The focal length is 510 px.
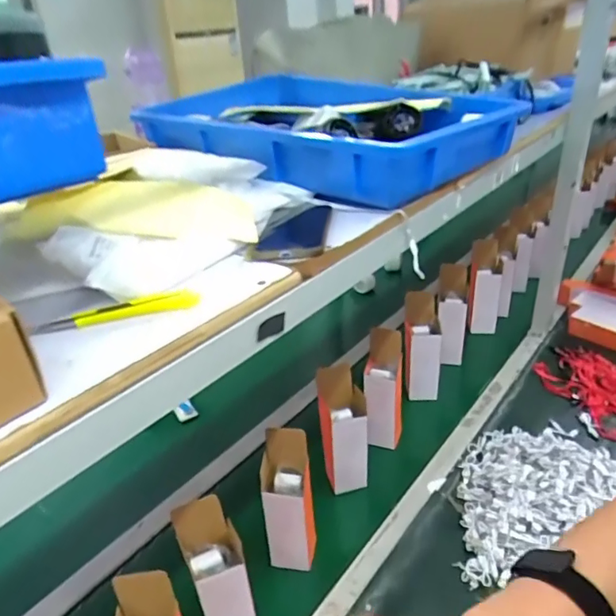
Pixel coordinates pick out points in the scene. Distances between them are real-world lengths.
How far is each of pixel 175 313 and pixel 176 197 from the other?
189mm

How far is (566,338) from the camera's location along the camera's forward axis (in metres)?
1.248

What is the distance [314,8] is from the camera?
1863 millimetres

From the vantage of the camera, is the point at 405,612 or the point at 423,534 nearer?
the point at 405,612

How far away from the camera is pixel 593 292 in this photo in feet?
4.211

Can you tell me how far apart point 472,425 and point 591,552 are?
2.294 ft

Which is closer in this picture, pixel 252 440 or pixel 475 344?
pixel 252 440

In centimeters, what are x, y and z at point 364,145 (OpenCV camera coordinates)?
(6.4, -18.3, 56.9)

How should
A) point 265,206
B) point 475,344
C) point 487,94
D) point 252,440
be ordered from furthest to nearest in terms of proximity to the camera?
point 475,344
point 252,440
point 487,94
point 265,206

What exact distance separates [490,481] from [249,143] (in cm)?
68.6

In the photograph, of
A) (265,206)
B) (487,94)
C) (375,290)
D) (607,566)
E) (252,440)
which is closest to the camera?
(607,566)

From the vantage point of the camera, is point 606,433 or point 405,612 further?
point 606,433

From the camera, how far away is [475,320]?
133.3 centimetres

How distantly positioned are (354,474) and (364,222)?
1.556 ft

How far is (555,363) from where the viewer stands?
115.9 cm

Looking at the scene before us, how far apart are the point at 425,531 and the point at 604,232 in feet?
3.756

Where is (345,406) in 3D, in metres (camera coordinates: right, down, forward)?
(0.065, 0.170, 0.876)

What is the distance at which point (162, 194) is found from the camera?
57.0 cm

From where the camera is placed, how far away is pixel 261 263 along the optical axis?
51.5 centimetres

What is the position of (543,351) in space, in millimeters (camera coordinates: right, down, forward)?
(553, 102, 1190)

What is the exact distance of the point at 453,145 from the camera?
0.623 m

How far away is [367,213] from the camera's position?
24.67 inches

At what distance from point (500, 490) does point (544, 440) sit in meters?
0.152
